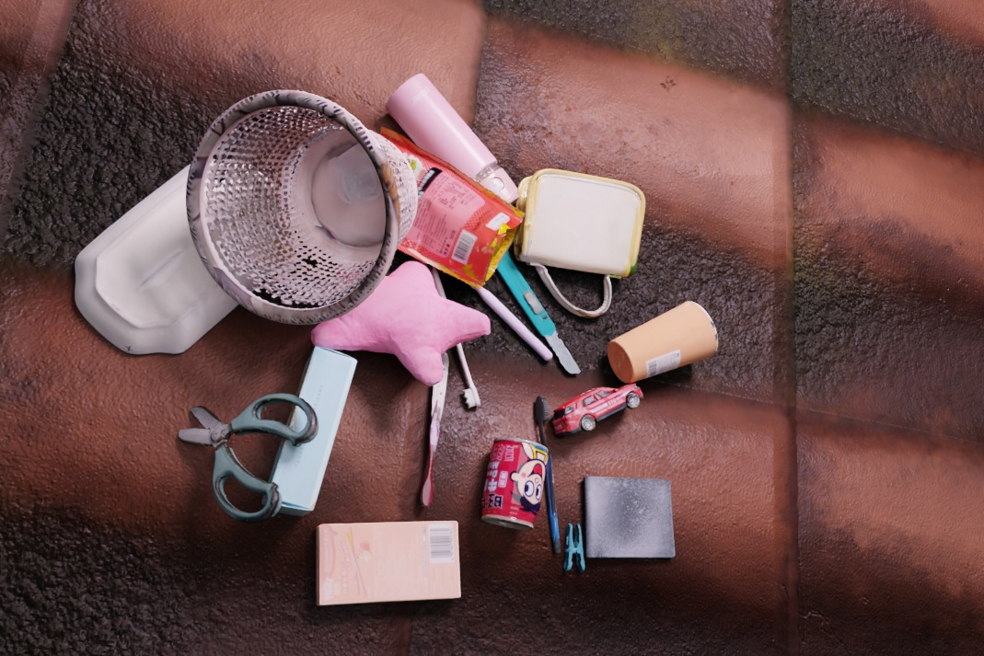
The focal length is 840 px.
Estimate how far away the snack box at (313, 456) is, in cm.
91.1
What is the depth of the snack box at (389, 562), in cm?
92.2
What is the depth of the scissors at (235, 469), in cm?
86.5
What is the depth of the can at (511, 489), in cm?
96.8
